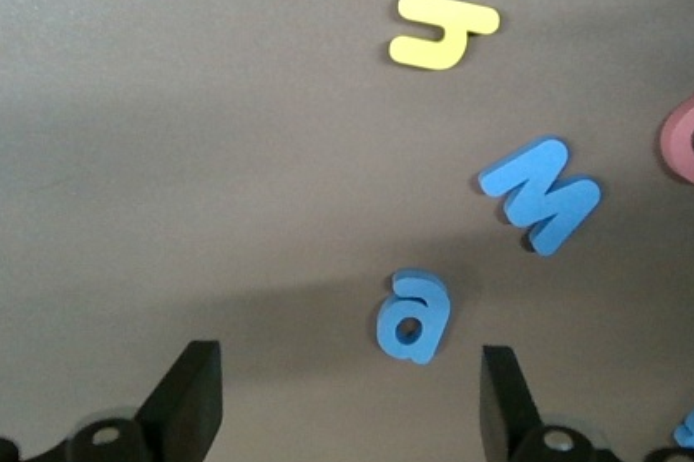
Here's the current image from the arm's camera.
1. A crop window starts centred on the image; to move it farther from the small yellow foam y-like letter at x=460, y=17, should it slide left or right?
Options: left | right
left
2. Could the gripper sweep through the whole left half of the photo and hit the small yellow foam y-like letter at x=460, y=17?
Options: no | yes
no
